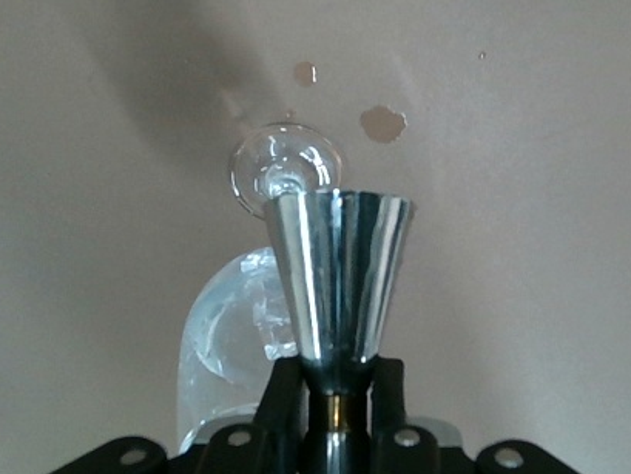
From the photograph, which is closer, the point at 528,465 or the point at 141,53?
the point at 528,465

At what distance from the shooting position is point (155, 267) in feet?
1.352

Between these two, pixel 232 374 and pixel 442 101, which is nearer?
pixel 232 374

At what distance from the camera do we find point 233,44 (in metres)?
0.322

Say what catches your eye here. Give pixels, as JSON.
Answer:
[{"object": "glass", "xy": [247, 325]}]

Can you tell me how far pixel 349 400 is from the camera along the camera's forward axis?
0.151m

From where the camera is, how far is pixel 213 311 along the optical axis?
257 millimetres

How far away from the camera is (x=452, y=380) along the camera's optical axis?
487 mm

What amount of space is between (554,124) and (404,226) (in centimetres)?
24.1

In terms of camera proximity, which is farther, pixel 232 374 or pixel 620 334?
pixel 620 334

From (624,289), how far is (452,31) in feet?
0.813

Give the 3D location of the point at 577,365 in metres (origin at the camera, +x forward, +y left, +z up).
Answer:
(0.480, -0.216, -0.105)

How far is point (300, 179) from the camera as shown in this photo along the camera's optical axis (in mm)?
368

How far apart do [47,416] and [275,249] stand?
1.364 ft

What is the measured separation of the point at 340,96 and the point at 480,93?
0.271 feet

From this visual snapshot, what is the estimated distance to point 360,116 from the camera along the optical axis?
0.348 metres

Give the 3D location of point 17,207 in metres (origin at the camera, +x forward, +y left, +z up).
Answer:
(0.382, 0.180, 0.019)

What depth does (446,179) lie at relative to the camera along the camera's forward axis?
37.4 cm
